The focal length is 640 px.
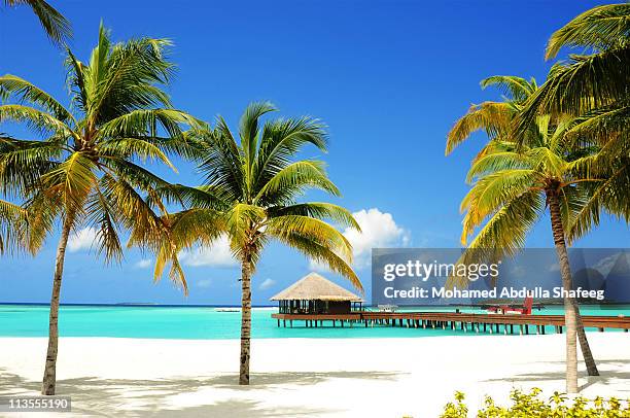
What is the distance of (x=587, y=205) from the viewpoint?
12336mm

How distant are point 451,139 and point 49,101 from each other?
7911 millimetres

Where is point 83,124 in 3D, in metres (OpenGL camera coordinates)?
(-3.97, 1.46, -10.96)

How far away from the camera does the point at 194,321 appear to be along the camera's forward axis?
71.0m

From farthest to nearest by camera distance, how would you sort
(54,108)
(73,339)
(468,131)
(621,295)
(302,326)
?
(621,295) > (302,326) > (73,339) > (468,131) > (54,108)

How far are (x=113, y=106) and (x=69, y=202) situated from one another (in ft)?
8.23

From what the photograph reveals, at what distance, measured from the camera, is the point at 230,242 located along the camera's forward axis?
1220 cm

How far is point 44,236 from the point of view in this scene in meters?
12.8

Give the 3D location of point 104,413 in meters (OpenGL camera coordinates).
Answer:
(-3.11, -3.02, -9.43)

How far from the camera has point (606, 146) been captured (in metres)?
9.52

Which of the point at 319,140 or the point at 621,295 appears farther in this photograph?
the point at 621,295

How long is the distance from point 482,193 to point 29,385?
31.0 feet

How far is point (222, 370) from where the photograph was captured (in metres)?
16.8

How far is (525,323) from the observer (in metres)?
34.5

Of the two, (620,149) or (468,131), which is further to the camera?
(468,131)

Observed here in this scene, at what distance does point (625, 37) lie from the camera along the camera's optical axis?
8703mm

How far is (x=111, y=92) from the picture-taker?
11.0 m

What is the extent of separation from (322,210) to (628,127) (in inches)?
248

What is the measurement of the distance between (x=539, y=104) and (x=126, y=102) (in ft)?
22.9

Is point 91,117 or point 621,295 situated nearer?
point 91,117

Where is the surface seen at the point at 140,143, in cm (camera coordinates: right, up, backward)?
(-287, 108, -1050)

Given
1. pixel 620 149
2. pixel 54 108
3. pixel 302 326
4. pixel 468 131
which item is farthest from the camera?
pixel 302 326

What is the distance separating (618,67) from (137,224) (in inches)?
316
